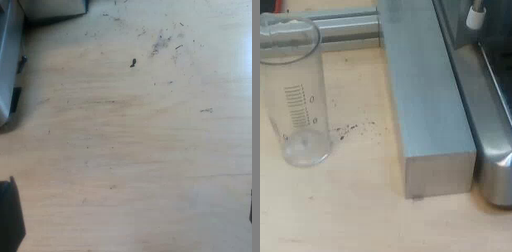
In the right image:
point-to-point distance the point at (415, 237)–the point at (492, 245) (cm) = 5.4
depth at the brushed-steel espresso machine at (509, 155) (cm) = 34.0
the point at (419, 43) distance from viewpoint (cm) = 42.7
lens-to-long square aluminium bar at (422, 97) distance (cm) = 38.3
